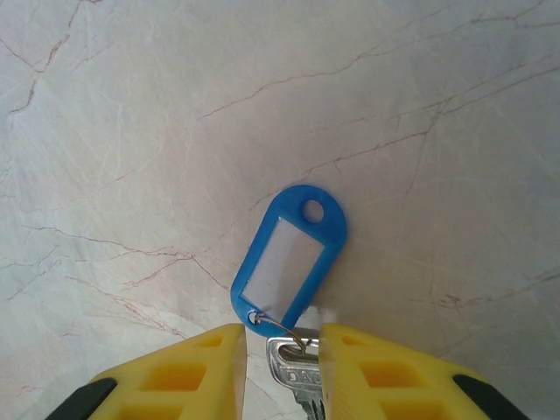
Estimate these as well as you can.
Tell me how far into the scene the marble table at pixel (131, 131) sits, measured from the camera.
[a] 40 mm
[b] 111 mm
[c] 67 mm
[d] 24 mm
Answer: [b]
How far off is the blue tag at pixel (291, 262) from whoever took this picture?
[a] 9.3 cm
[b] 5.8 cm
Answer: [a]
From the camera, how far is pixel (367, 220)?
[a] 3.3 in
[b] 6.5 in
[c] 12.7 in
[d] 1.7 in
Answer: [a]
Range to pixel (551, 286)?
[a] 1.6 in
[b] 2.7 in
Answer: [b]
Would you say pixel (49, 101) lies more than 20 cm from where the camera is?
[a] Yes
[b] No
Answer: [b]
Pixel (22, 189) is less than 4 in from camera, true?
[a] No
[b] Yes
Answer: [a]
